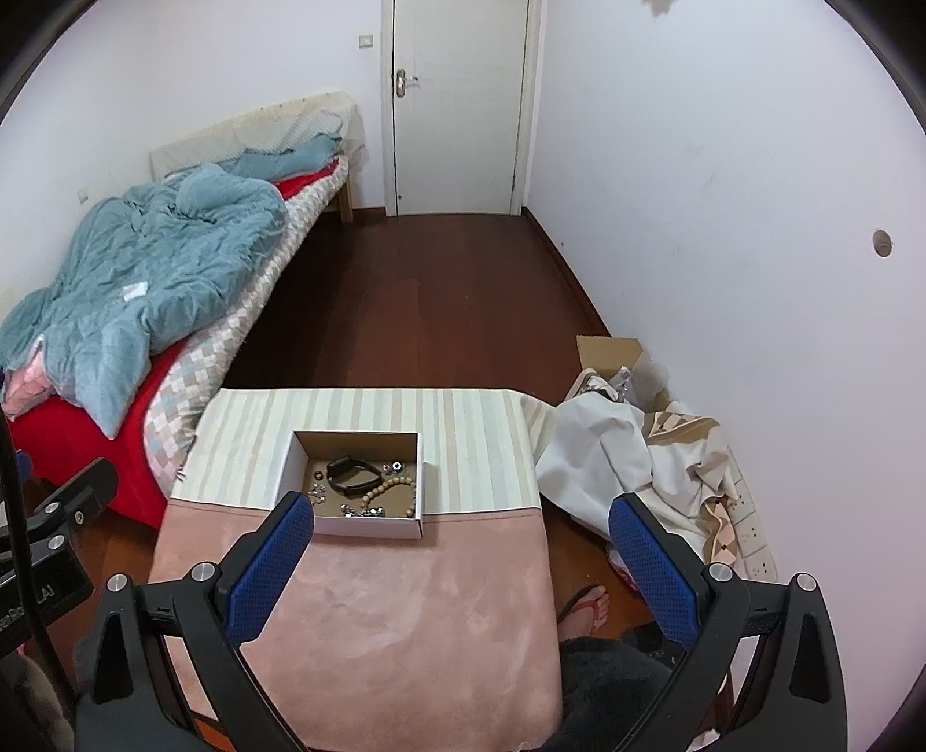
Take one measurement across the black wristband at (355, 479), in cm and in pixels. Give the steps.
Real size ~ 5.5 cm
Endpoints: (348, 456), (360, 495)
Size in pixels = sqrt((360 - 348)**2 + (495 - 456)**2) = 41 px
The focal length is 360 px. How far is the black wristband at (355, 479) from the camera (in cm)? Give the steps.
Depth = focal length * real size / size in pixels = 360 * 5.5 / 41 = 48.3 cm
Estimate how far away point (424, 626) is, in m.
0.353
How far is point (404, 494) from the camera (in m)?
0.468
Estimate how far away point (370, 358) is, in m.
1.275
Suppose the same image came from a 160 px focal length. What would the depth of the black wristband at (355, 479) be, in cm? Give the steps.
Depth = focal length * real size / size in pixels = 160 * 5.5 / 41 = 21.5 cm
